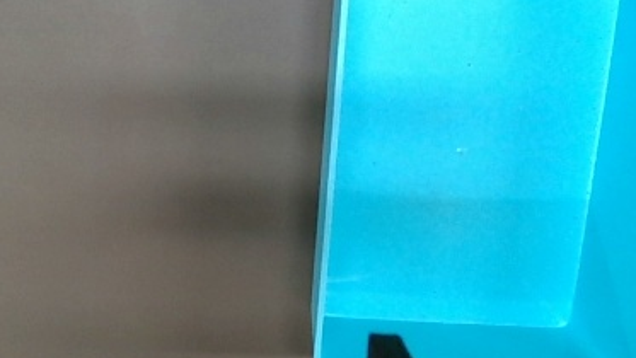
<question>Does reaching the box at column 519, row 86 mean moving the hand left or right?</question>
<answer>right</answer>
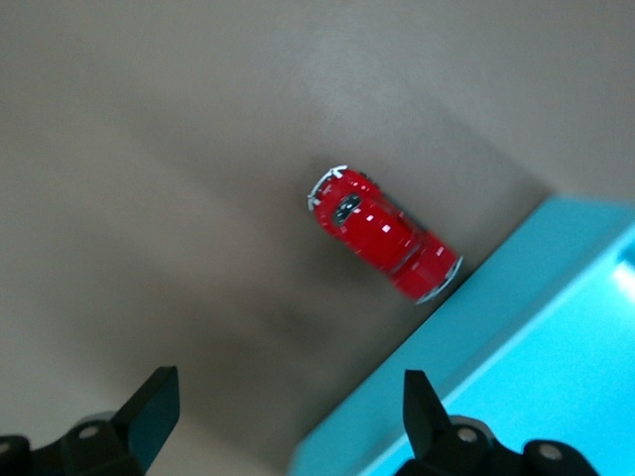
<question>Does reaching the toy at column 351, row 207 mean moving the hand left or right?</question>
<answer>right</answer>
